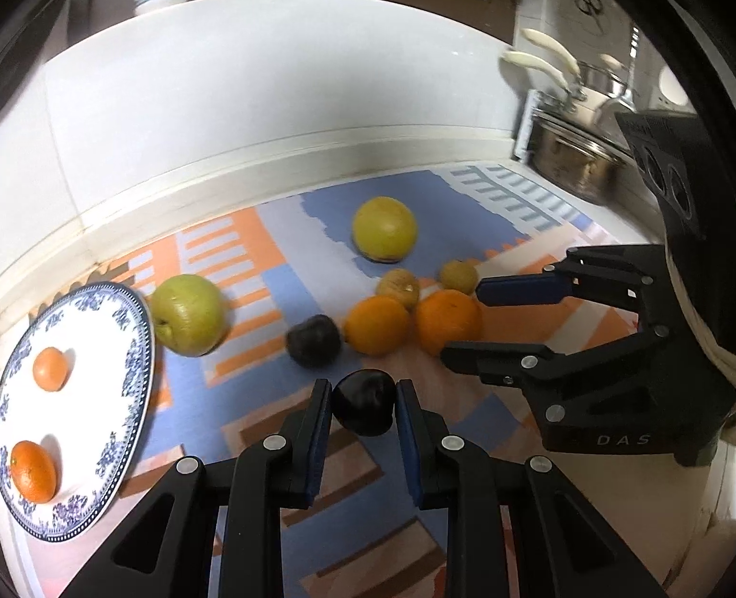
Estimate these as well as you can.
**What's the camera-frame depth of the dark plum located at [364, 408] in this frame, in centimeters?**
It's roughly 10.9 centimeters from the lens.

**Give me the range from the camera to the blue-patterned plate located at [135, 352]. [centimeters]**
I'd say 14.1 centimeters.

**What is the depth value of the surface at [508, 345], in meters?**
Around 0.116 meters.

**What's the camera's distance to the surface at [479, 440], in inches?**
That's 5.2 inches.

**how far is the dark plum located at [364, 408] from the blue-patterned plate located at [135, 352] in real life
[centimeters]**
I'd say 15.0 centimeters.

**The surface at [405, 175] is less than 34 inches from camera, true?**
Yes

